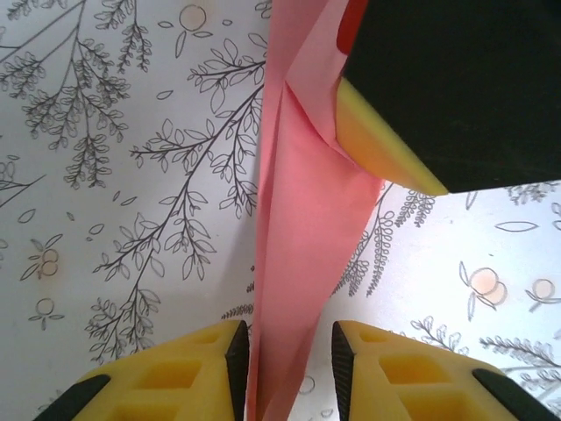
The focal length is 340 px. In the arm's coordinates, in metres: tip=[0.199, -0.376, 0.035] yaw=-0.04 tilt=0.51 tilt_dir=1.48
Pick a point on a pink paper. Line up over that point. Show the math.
Pink paper: pixel (316, 196)
Where the gripper would land: (289, 332)
Error right in the image ≈ 0.009 m
Error up in the image ≈ 0.038 m
Image right, in the arm's axes = (cos(yaw), sin(yaw)) = (cos(-0.04), sin(-0.04)) = (0.999, -0.040)
Image up, in the arm's axes = (-sin(yaw), cos(yaw)) = (0.040, 0.999)
Move = error right × image right + error up × image up = 0.009 × (0.999, -0.040) + 0.038 × (0.040, 0.999) = (0.011, 0.038) m
Target = tip + move = (0.199, -0.376) + (0.011, 0.038) = (0.210, -0.338) m
Distance to move = √(0.011² + 0.038²) = 0.040 m
Lined up before moving (within 0.02 m)? 0.040 ≥ 0.02, so no
